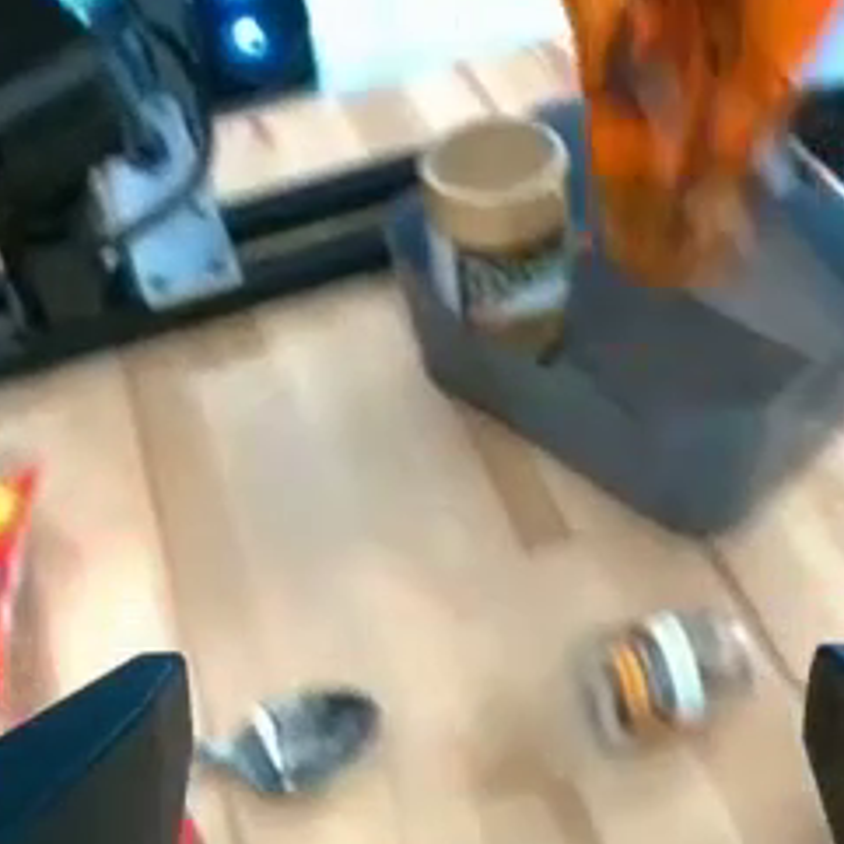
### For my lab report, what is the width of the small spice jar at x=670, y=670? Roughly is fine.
4 cm

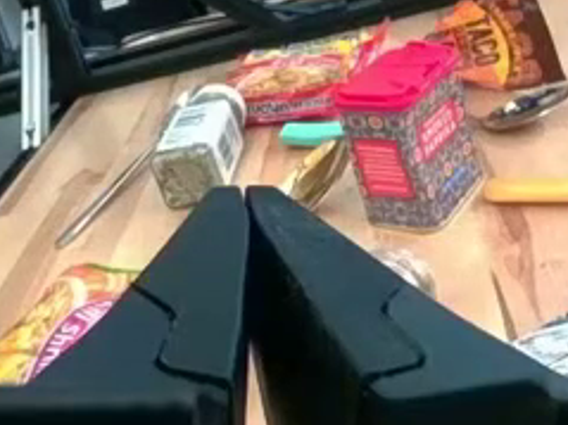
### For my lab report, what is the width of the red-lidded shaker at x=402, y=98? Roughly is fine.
6 cm

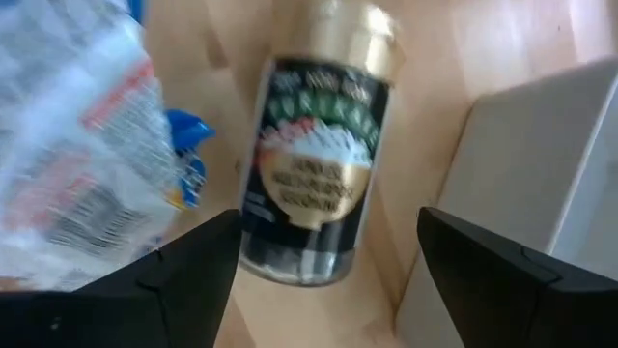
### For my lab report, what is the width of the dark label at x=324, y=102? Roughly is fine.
5 cm

